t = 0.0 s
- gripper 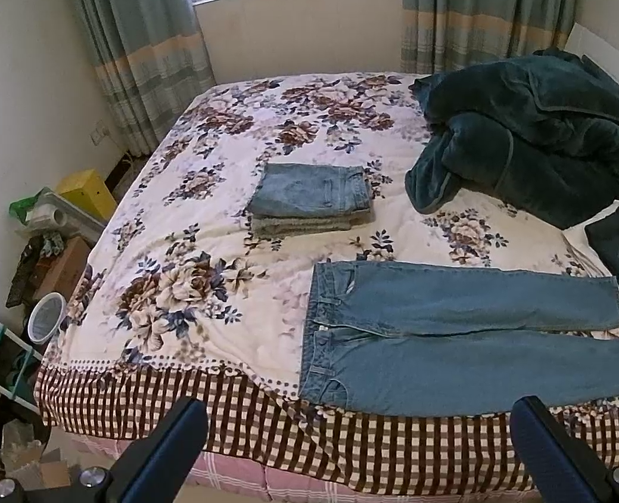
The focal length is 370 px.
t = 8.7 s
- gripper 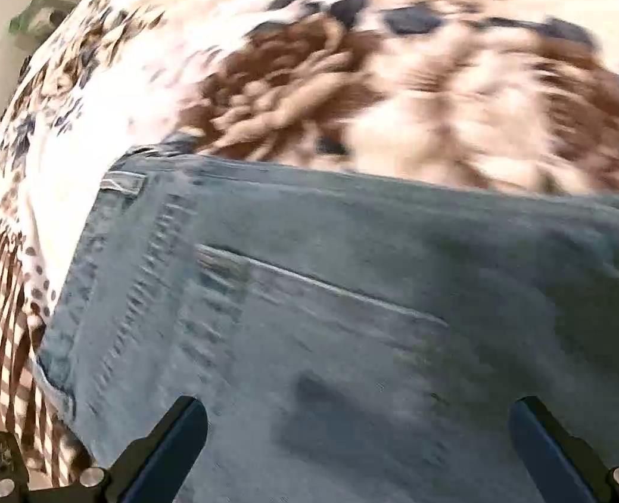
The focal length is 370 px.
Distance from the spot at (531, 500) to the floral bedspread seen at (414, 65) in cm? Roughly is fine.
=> about 24 cm
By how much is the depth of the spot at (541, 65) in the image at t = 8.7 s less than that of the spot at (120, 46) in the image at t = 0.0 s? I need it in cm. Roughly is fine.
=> 158 cm
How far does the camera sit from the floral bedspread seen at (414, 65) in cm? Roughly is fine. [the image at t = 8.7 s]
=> about 20 cm
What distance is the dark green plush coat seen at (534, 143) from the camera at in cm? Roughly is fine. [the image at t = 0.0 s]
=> about 90 cm
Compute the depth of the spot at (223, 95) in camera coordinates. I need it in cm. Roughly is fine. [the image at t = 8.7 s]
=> about 24 cm
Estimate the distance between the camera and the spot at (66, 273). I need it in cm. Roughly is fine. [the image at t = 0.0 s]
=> about 152 cm
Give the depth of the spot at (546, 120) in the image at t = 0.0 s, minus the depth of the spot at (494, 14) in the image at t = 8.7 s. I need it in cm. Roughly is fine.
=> 67 cm
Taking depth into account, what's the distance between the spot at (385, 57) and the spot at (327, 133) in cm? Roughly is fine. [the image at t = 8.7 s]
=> about 7 cm
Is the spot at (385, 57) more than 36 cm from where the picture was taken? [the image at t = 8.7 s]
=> no
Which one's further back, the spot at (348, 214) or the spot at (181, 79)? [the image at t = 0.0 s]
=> the spot at (181, 79)
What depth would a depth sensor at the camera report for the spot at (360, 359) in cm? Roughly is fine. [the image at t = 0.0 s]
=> about 75 cm
